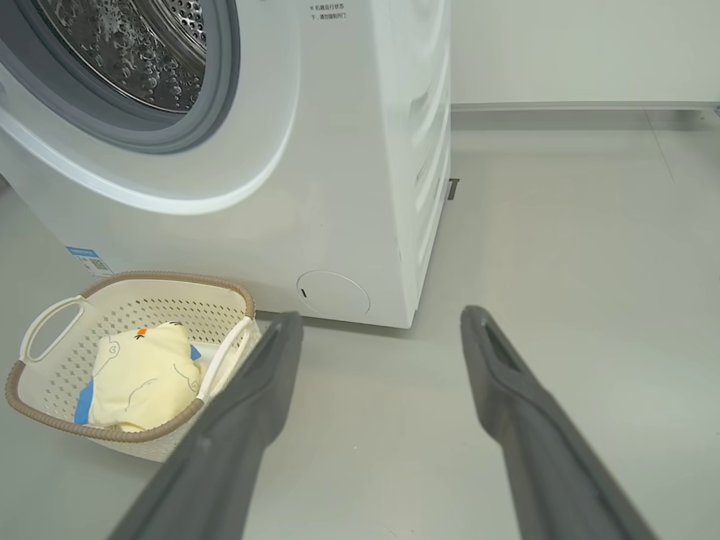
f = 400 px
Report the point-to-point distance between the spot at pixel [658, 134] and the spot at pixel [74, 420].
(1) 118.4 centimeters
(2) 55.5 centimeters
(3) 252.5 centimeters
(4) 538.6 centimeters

(1)

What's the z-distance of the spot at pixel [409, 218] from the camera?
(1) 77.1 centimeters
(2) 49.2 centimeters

(2)

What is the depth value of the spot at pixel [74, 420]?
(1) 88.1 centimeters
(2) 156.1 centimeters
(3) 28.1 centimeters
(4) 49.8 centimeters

(4)

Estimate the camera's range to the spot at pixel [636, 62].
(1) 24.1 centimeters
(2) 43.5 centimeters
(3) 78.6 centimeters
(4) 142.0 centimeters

(3)

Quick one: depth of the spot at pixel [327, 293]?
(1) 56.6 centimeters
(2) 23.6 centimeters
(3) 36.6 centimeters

(1)

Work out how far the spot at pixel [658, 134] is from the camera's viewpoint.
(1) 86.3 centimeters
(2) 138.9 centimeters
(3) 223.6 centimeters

(1)

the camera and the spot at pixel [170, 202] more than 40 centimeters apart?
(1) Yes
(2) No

(1)

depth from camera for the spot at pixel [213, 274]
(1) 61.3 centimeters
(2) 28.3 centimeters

(1)

